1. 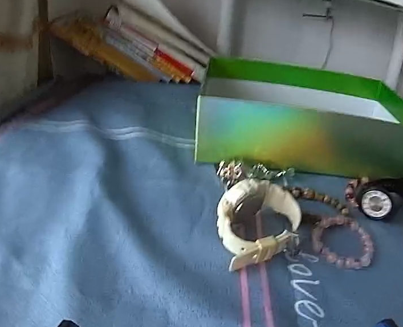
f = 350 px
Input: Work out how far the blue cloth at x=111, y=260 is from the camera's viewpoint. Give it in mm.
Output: 238 mm
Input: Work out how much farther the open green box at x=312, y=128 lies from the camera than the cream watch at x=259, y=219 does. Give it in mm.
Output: 47 mm
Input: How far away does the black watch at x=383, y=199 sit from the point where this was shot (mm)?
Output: 285 mm
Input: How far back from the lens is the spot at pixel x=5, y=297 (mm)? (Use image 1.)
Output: 201 mm
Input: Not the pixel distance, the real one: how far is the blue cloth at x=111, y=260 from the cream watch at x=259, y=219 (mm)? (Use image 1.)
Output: 127 mm
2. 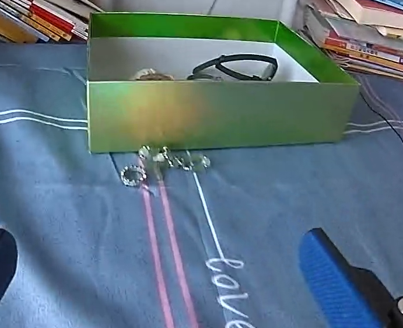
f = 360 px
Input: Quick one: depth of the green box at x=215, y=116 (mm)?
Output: 320 mm
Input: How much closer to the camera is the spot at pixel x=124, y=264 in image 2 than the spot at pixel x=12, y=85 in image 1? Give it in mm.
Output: 236 mm
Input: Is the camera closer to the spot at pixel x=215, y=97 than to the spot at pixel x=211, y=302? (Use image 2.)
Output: no
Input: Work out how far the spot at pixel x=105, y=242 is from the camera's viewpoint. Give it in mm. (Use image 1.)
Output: 253 mm
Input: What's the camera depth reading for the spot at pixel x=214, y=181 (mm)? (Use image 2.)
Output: 310 mm
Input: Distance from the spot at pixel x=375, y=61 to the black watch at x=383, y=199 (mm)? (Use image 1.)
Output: 517 mm
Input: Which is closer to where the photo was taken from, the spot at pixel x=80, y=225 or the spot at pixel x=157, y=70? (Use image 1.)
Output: the spot at pixel x=80, y=225
